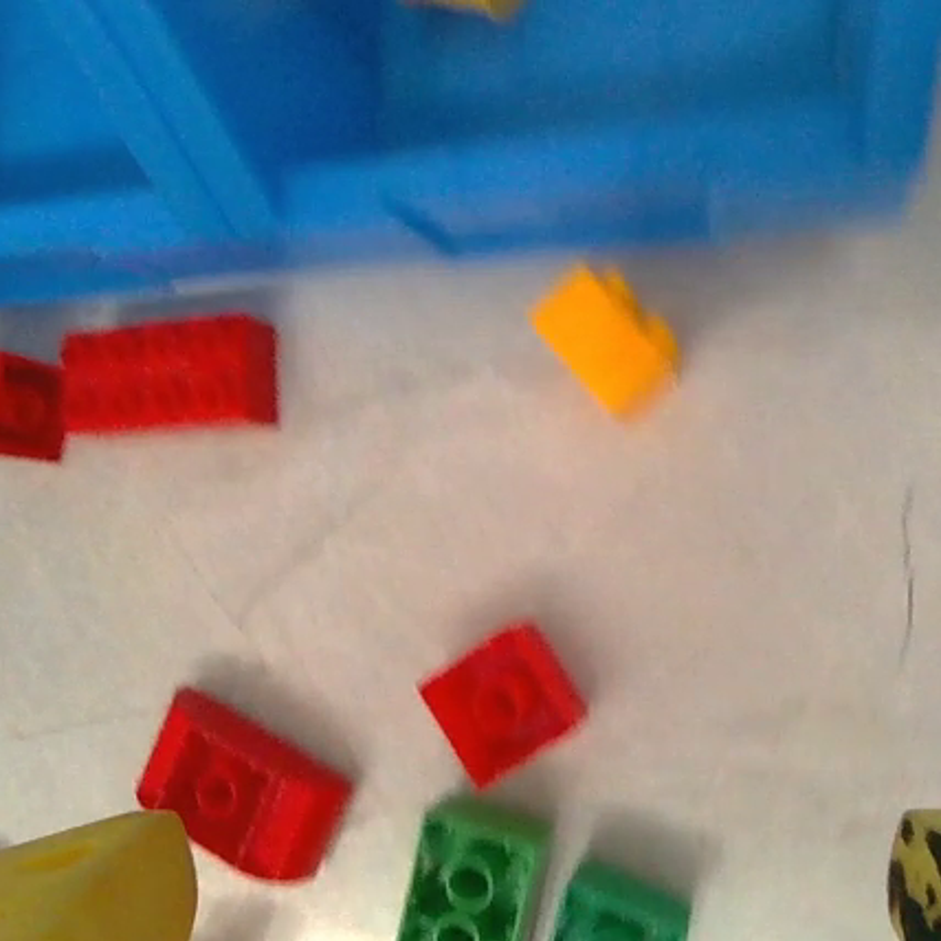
Cropping slivers off the image's lower edge, which object is lost sooner, the green rectangular brick at (x=621, y=933) or the yellow lego at (x=621, y=350)?
=> the green rectangular brick
Hit the blue tray at (x=49, y=148) sideways toward the farthest side edge of the frame. Which way is that, right or left?
=> right
